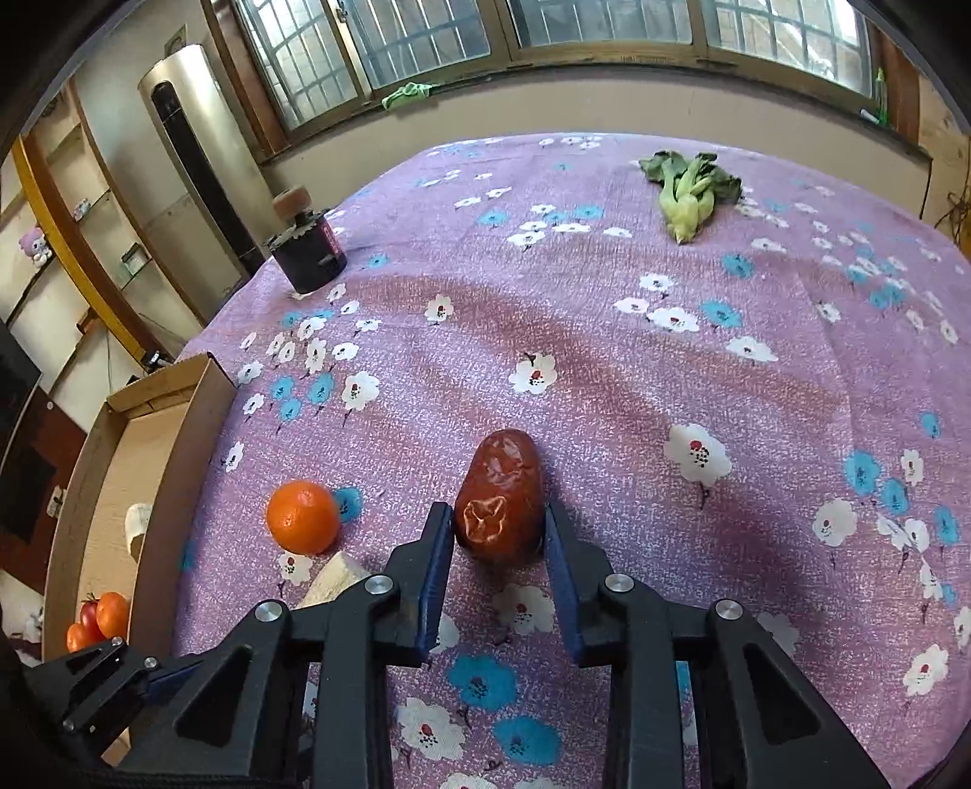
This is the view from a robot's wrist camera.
Query: If sunlight bounced off a mirror at the leafy green vegetable seen at column 689, row 189 and landed on the dark jar seen at column 310, row 252, which way in the frame would the reflected light travel, left or right?
Result: left
Query: Which would a lidar pulse from the camera bounce back from sooner: the dark jar seen at column 310, row 252 or the wrinkled red date seen at column 501, row 504?
Result: the wrinkled red date
Query: Would pulling the dark jar seen at column 310, row 252 toward the leafy green vegetable seen at column 689, row 189 mean dragging it to the left in the image?
Result: no
